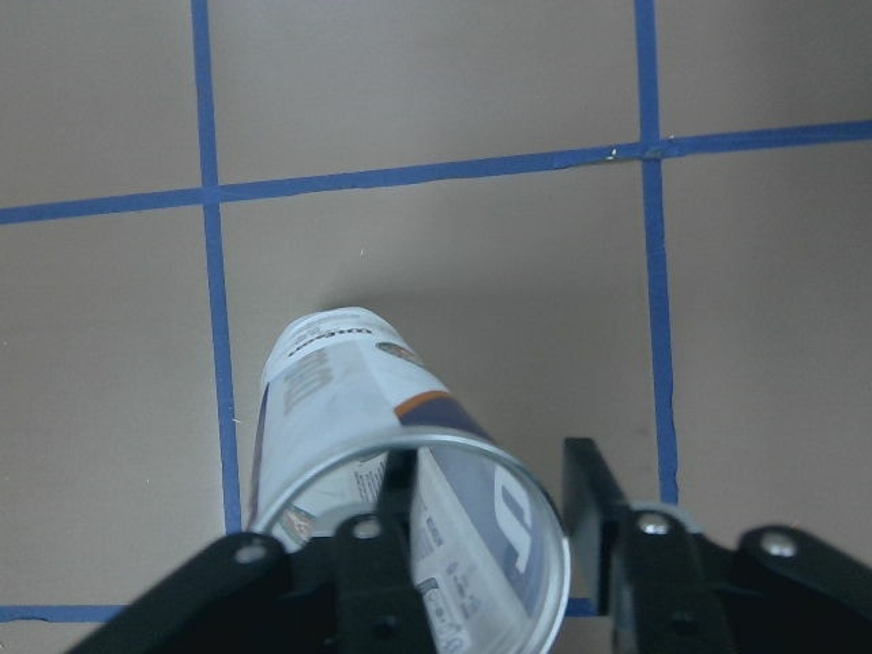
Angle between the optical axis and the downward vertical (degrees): 8°
